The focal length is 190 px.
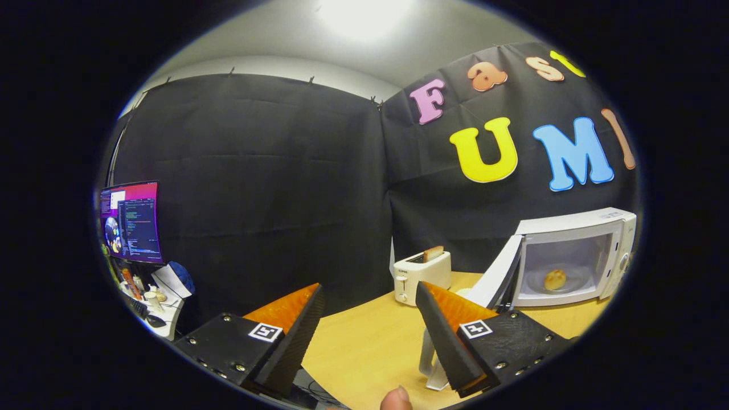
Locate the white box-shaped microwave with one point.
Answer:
[581, 256]

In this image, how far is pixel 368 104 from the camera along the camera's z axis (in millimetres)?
1171

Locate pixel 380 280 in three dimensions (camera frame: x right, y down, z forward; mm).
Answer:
(61, 436, 979)

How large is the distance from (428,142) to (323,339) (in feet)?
3.436

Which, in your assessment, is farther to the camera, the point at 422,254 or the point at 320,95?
the point at 320,95

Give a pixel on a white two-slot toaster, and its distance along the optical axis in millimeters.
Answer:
[418,273], 475 millimeters

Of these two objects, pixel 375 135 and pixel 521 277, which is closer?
pixel 521 277

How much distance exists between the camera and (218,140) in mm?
580

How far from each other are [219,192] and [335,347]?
76.5 centimetres

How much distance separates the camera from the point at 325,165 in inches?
35.40

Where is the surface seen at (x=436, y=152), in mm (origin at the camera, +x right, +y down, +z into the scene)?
(337, -349, 858)

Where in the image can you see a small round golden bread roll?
(555, 279)

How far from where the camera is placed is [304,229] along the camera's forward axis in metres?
0.800

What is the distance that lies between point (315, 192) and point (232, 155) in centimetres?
45.6

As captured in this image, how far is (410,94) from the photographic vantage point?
3.202ft

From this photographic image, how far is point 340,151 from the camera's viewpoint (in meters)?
0.960

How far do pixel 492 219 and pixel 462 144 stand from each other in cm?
40.8

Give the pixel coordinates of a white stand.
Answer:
[430, 364]

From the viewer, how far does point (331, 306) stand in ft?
2.657

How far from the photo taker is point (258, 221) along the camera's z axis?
68.6cm

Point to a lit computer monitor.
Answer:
(131, 222)

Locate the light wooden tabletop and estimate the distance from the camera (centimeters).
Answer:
[376, 347], 30.1 centimeters
